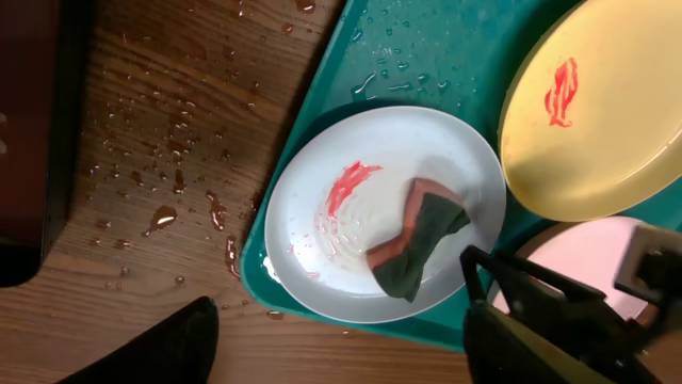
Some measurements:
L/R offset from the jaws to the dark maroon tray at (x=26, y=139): Left by 0.191 meters
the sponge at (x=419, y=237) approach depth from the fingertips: 0.149 meters
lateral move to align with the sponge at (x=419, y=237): Right by 0.058 meters
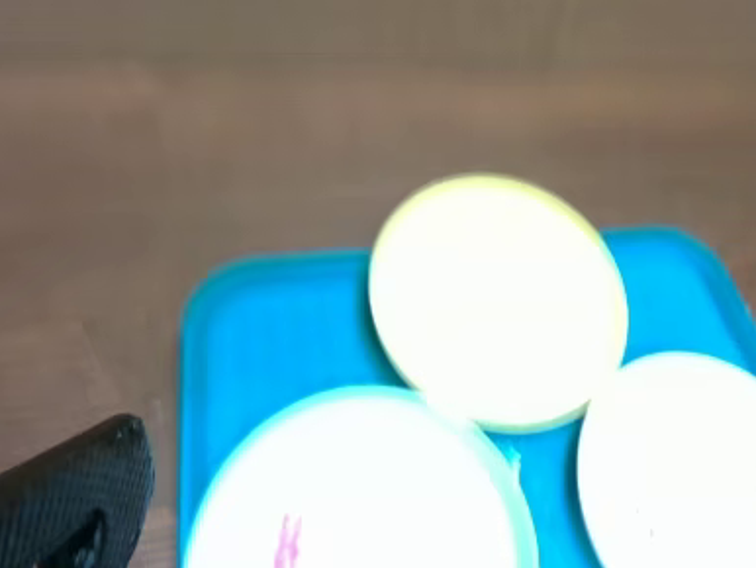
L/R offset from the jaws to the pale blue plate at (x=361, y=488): Left by 0.058 meters
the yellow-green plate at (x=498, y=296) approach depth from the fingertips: 0.327 meters
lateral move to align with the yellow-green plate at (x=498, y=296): Right by 0.028 meters
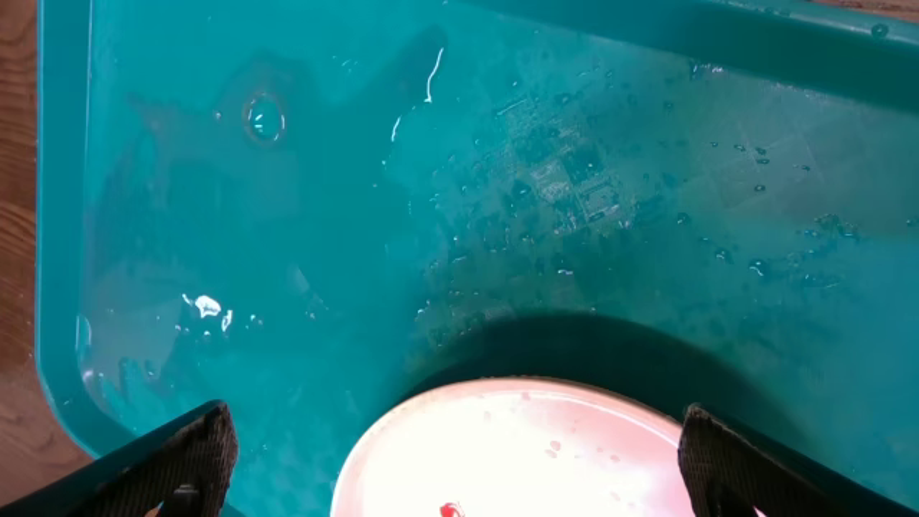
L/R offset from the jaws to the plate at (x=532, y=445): Right by 0.028 meters
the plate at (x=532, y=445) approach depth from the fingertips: 0.054 meters
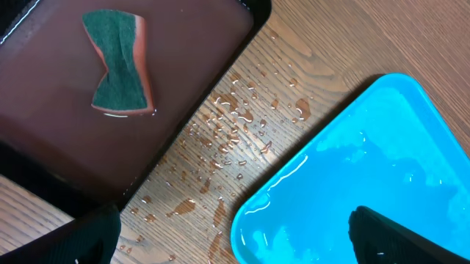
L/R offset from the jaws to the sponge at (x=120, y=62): Left by 0.104 meters
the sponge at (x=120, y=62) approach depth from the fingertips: 0.149 meters
